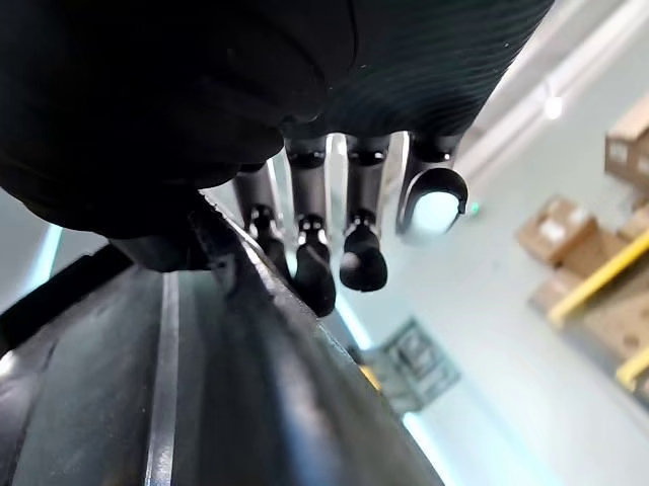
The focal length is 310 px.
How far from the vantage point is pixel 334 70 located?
2.44 inches

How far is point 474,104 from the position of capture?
0.10 metres

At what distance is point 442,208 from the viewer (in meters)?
0.14

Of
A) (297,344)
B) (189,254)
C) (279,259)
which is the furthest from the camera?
(279,259)

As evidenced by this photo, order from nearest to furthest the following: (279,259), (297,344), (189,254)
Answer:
(297,344)
(189,254)
(279,259)

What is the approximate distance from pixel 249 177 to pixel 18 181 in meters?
0.08

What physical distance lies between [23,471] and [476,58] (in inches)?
9.50

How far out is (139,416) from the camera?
2.86 inches

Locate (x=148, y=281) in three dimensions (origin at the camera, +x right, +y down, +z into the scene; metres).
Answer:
(-0.058, 0.009, 0.105)

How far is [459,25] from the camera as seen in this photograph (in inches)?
2.39

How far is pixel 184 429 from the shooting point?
0.205 feet

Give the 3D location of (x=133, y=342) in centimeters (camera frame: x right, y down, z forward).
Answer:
(-5.6, 2.6, 9.3)

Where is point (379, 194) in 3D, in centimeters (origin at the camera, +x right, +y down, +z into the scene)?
(3.0, -3.0, 14.8)

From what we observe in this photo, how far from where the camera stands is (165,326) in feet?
0.28

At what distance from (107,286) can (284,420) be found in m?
0.12

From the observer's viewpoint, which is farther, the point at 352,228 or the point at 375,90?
the point at 352,228

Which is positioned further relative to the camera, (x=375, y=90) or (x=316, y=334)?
(x=375, y=90)

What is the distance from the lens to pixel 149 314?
9.5 centimetres

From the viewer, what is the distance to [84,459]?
0.08 m

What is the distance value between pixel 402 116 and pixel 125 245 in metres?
0.10

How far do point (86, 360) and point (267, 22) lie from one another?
13.1 cm

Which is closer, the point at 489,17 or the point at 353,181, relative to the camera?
the point at 489,17

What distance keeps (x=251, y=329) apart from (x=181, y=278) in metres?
0.04
